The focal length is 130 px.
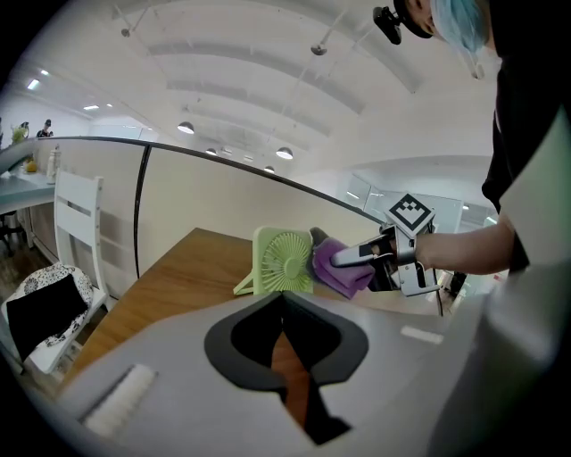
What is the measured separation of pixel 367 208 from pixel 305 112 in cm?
341.3

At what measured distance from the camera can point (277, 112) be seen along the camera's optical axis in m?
3.19

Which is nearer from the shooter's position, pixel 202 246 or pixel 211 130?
pixel 202 246

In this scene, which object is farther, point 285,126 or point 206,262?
point 285,126

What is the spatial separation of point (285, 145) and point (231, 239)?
5.02m

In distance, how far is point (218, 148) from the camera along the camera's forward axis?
190.05 inches

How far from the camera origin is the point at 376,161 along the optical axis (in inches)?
84.30

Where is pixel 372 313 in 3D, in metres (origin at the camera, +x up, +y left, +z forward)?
(-0.050, -0.052, 0.062)

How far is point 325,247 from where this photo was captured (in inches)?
9.82

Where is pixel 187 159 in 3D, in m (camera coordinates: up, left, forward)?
(0.243, 0.342, 0.393)

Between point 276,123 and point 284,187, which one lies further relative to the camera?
point 276,123

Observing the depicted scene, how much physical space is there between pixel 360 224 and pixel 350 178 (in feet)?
11.87

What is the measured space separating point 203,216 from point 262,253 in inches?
15.32

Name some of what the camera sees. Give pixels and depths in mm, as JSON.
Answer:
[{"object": "cloth", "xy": [344, 271], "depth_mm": 220}, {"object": "fan", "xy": [283, 260], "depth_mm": 209}]

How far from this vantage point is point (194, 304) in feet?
0.57

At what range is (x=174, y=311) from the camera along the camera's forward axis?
0.14 metres

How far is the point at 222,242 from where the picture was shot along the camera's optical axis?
42.7 centimetres

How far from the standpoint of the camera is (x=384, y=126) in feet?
6.25
